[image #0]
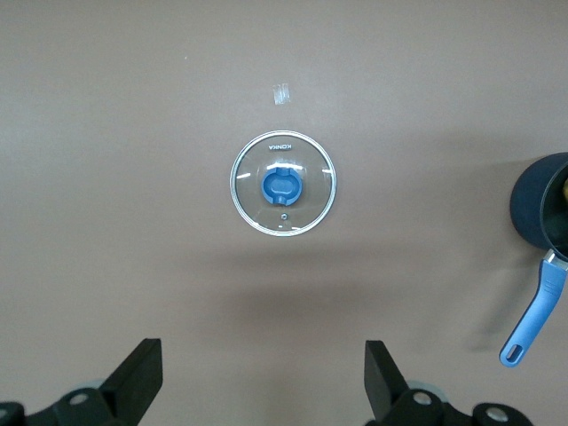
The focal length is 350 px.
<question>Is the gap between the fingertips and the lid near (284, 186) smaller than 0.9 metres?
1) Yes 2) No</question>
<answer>1</answer>
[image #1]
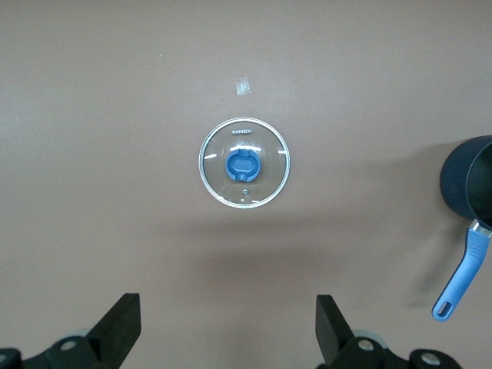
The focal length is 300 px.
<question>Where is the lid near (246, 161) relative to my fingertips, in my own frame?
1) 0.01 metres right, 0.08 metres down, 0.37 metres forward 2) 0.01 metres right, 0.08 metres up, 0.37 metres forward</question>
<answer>2</answer>
